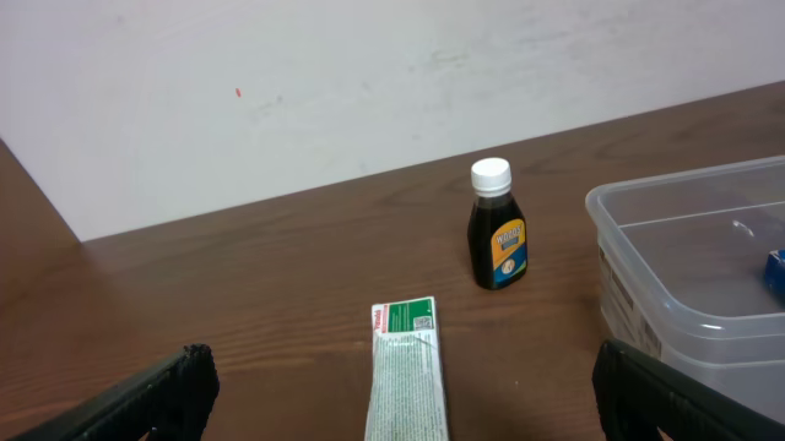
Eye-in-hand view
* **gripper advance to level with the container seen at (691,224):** 17.9 centimeters
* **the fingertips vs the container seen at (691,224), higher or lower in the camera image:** lower
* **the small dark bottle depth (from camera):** 31.5 centimeters
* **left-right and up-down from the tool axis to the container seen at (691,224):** 20.9 centimeters to the right, 5.2 centimeters down
